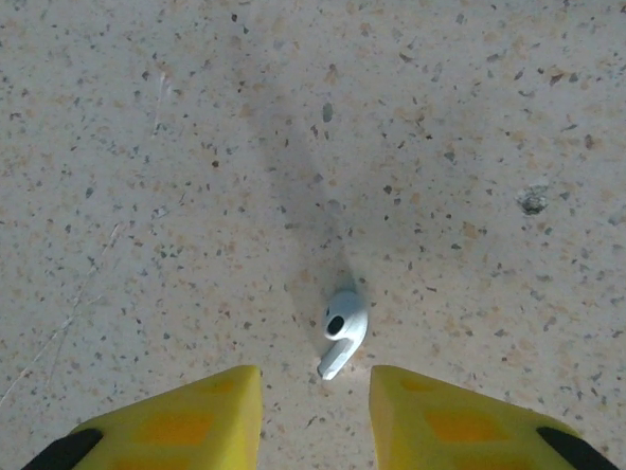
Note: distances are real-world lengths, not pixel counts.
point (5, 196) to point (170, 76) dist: 3.6 inches.
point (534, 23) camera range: 4.2 inches.
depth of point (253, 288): 5.7 inches.
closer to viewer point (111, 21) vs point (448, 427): Point (448, 427).
